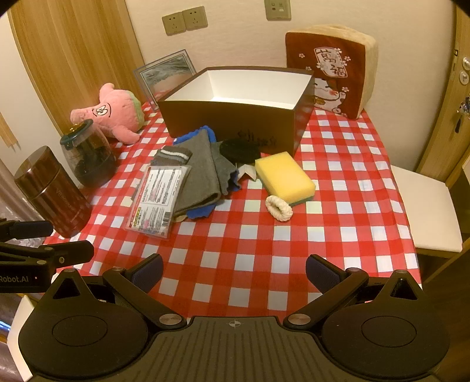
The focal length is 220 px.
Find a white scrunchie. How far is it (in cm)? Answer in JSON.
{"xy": [278, 208], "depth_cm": 34.7}
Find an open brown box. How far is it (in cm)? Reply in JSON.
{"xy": [232, 123], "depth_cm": 43.9}
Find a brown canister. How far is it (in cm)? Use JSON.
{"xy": [53, 191], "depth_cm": 32.7}
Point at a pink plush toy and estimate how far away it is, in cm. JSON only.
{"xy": [117, 113], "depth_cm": 52.4}
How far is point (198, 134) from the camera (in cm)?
45.0
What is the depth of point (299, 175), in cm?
36.9
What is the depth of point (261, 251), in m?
0.325
